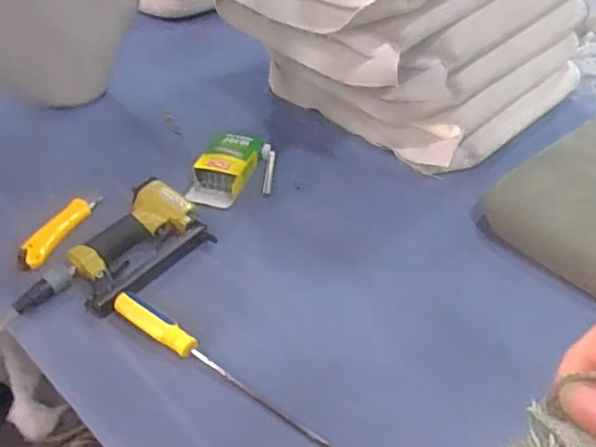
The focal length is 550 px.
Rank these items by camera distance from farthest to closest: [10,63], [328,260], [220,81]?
[220,81] → [10,63] → [328,260]

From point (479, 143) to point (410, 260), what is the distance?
0.29 metres

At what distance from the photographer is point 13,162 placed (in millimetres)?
891

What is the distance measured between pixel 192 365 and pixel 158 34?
2.937 feet

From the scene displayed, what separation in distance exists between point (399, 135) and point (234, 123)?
0.992 ft

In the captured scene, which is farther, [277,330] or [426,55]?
[426,55]

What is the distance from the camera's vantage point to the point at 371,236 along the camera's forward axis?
77.1 cm

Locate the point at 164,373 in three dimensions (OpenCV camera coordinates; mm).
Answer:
(-147, 165, 609)

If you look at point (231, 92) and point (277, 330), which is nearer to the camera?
point (277, 330)

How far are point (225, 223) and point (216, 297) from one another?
0.498ft

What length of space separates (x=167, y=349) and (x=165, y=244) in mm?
178

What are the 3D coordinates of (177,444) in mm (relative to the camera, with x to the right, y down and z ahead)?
(-119, 219, 549)

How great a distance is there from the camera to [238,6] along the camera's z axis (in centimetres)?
94.1

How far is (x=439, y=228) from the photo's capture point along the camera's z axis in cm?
78.9

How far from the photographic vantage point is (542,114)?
40.28 inches

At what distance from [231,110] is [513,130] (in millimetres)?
514

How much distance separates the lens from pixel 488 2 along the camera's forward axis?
80.0 cm

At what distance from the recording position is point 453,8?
766 mm

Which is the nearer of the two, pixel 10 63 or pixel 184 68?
pixel 10 63

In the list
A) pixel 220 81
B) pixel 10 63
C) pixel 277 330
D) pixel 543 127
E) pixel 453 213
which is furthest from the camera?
pixel 220 81

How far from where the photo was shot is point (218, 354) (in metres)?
0.62

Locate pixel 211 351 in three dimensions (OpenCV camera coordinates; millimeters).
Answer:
(-98, 145, 626)

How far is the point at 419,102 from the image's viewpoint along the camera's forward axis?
84.7 cm
